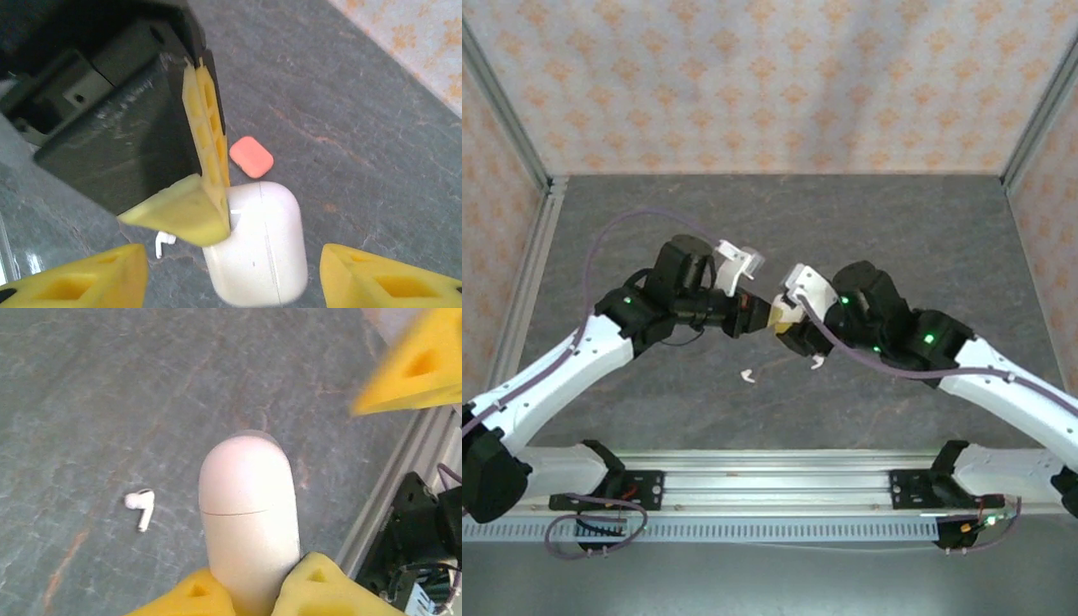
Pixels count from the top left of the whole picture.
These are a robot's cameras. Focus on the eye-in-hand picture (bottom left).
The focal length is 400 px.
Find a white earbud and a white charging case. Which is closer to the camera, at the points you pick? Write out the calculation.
White earbud: at (143, 502), depth: about 31.4 cm
White charging case: at (249, 517), depth: about 8.1 cm
Compare the depths: 8.1 < 31.4
Closer: white charging case
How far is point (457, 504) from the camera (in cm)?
38.9
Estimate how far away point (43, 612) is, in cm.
26.0
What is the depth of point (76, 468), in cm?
30.3
